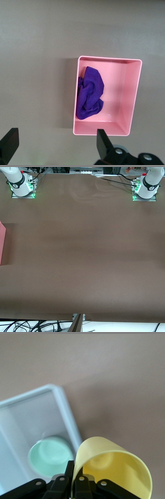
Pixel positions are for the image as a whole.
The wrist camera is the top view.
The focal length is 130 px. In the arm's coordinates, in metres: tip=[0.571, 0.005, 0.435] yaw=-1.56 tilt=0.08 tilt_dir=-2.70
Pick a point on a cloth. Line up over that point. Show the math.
Cloth: pixel (90, 93)
Going straight down, the gripper lands at: (61, 78)
Gap right in the image: about 0.125 m
Gap up in the image: about -0.062 m
Image right, in the arm's axes = (cos(yaw), sin(yaw)) = (cos(-1.56), sin(-1.56)) = (0.011, -1.000)
Image up, in the arm's axes = (-sin(yaw), cos(yaw)) = (1.000, 0.011)
Move = gap right * image right + gap up * image up = 0.125 * (0.011, -1.000) + (-0.062) * (1.000, 0.011) = (-0.061, -0.126) m
New position = tip + move = (0.571, 0.005) + (-0.061, -0.126) = (0.510, -0.121) m
Distance to move = sqrt((-0.061)^2 + (-0.126)^2) = 0.140 m
Lined up before the move (within 0.02 m)? 0.140 >= 0.02, so no
